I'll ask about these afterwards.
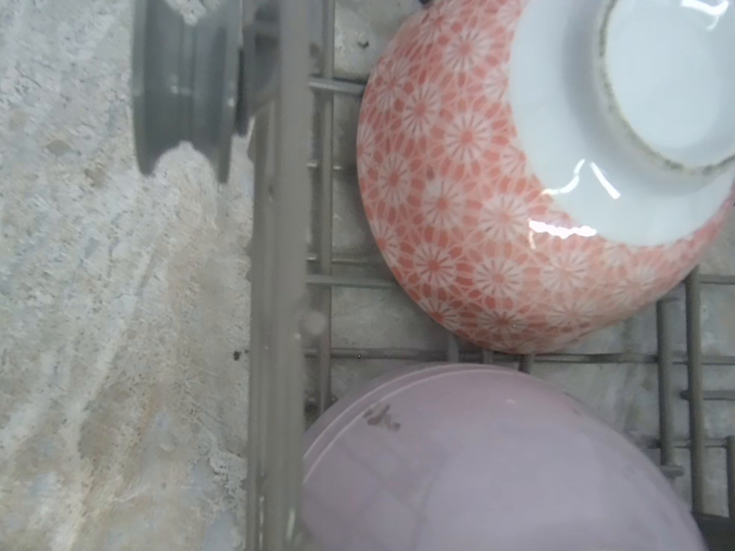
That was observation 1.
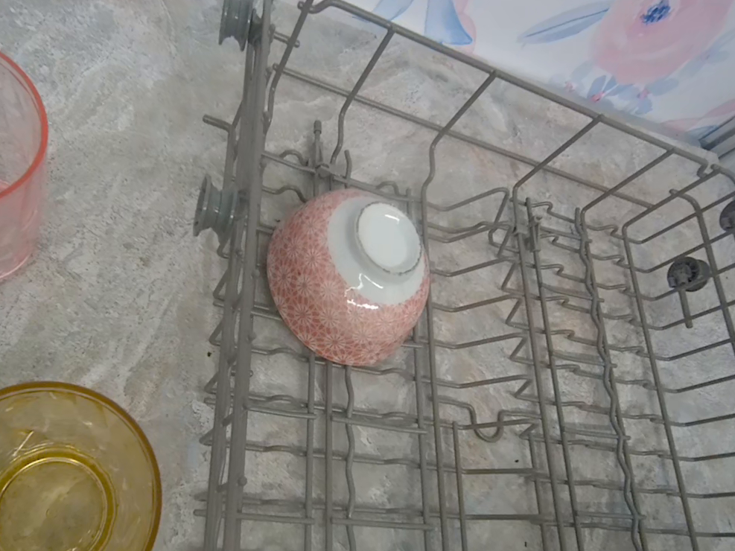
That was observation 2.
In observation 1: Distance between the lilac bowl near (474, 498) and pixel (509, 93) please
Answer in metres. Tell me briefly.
0.087 meters
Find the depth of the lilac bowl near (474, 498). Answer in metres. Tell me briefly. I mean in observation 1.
About 0.095 meters from the camera.
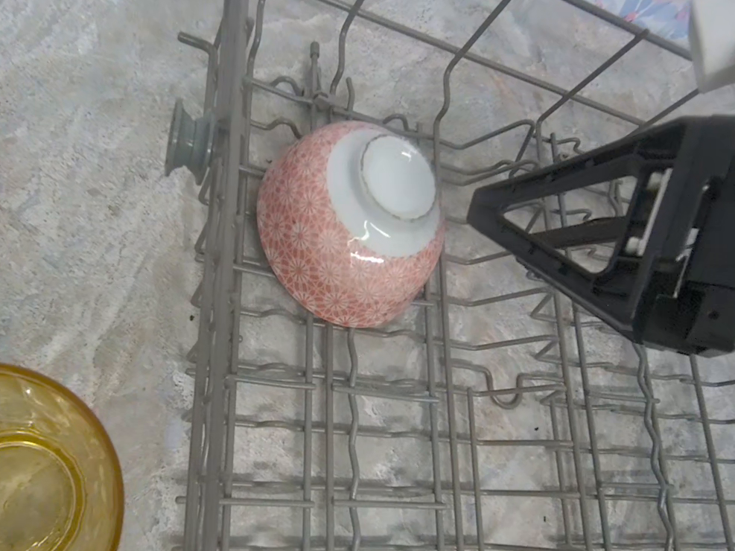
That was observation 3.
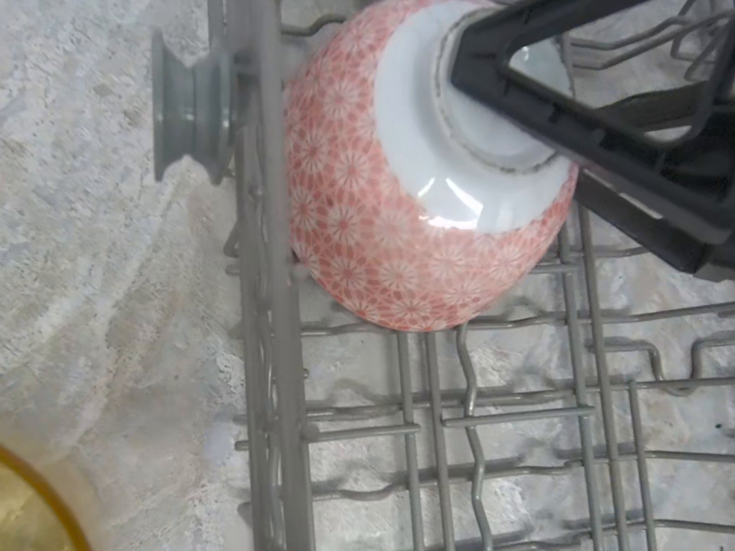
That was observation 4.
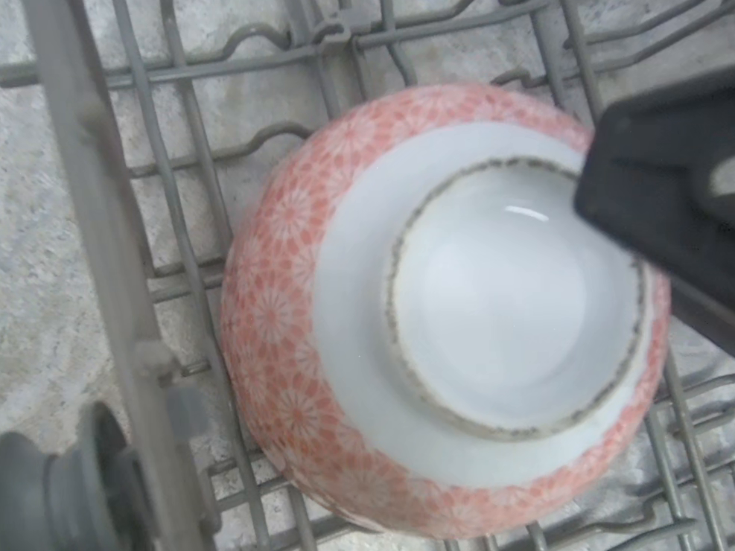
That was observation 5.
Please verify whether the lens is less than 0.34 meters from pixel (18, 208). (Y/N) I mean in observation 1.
Y.
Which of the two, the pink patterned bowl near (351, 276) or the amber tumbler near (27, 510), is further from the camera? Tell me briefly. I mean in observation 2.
Farther: the pink patterned bowl
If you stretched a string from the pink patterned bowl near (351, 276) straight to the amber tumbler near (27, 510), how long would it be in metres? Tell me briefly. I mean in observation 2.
Straight line: 0.208 meters.
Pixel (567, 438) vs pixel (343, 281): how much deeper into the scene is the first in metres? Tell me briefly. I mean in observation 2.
Around 0.120 meters, I think.
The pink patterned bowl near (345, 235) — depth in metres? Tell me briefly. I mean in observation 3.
Close to 0.260 meters.
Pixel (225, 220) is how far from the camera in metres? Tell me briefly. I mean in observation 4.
Around 0.189 meters.
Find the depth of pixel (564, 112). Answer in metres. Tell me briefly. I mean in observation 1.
Roughly 0.128 meters from the viewpoint.
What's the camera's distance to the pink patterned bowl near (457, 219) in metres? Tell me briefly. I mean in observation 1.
Close to 0.137 meters.
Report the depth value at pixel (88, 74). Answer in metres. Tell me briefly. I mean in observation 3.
Somewhere near 0.276 meters.
